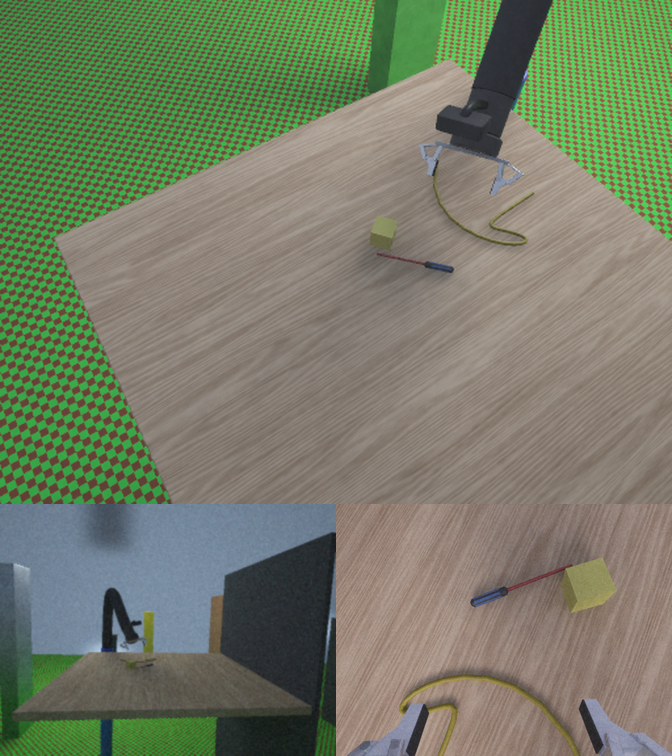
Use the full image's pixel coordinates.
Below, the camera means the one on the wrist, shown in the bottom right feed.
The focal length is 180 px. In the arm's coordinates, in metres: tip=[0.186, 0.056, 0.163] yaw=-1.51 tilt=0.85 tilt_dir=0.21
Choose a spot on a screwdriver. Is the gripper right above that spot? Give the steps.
Screwdriver: at (505, 590)
Where the gripper would land if lowered straight down: (516, 692)
Offset right in the picture ≈ -0.008 m
Offset up in the picture ≈ 0.118 m
Picture right, in the arm's axes = (cos(yaw), sin(yaw)) = (cos(-1.51), sin(-1.51)) = (0.061, -0.998)
Picture up, in the arm's axes = (-sin(yaw), cos(yaw)) = (0.998, 0.061)
Move = offset right × picture right + offset up × picture up = -0.008 × (0.061, -0.998) + 0.118 × (0.998, 0.061) = (0.117, 0.015) m
Target = tip + move = (0.186, 0.056) + (0.117, 0.015) = (0.303, 0.071) m
Length of the move = √(0.117² + 0.015²) = 0.118 m
Lined up (within 0.02 m)? 0.118 ≥ 0.02, so no
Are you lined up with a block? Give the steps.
Block: at (587, 585)
Where the gripper would land if lowered straight down: (516, 692)
Offset right in the picture ≈ 0.076 m
Offset up in the picture ≈ 0.103 m
Picture right, in the arm's axes = (cos(yaw), sin(yaw)) = (cos(-1.51), sin(-1.51)) = (0.061, -0.998)
Picture up, in the arm's axes = (-sin(yaw), cos(yaw)) = (0.998, 0.061)
Move = offset right × picture right + offset up × picture up = 0.076 × (0.061, -0.998) + 0.103 × (0.998, 0.061) = (0.107, -0.070) m
Target = tip + move = (0.186, 0.056) + (0.107, -0.070) = (0.293, -0.014) m
Length of the move = √(0.107² + (-0.070)²) = 0.128 m
Lined up (within 0.02 m)? 0.128 ≥ 0.02, so no
